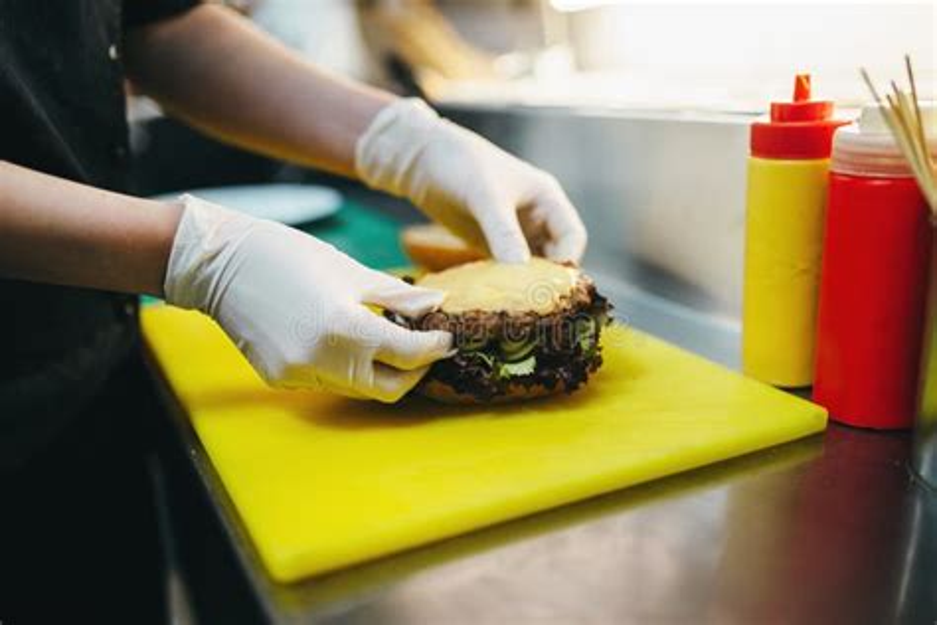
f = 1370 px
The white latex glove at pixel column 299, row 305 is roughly 0.09 m across.
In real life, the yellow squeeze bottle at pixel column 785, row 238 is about 0.19 m long.
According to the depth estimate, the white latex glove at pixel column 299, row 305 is 0.79 m from the camera.
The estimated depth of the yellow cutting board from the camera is 0.77 m.
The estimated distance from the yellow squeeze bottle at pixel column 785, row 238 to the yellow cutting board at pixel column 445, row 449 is 0.25 m.
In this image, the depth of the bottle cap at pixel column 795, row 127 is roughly 0.81 m.
